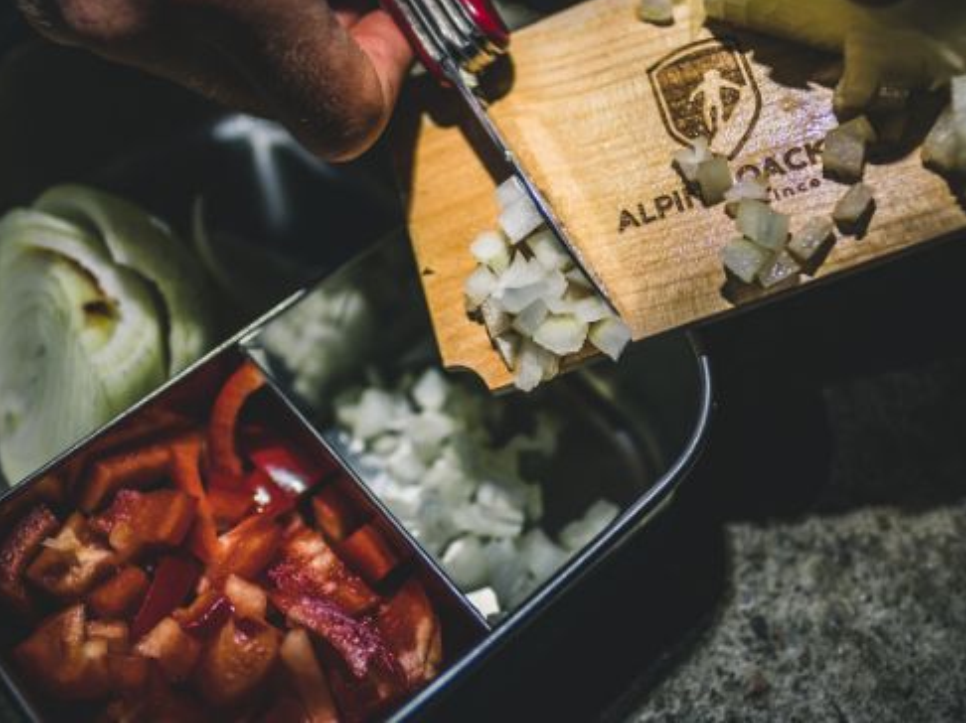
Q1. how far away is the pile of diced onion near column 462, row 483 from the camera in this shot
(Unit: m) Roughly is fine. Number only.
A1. 0.34

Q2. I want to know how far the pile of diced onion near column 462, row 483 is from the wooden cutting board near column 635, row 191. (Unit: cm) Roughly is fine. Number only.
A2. 10

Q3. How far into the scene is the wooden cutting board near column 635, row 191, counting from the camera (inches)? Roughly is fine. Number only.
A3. 12

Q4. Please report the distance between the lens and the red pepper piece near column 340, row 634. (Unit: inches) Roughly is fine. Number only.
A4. 11

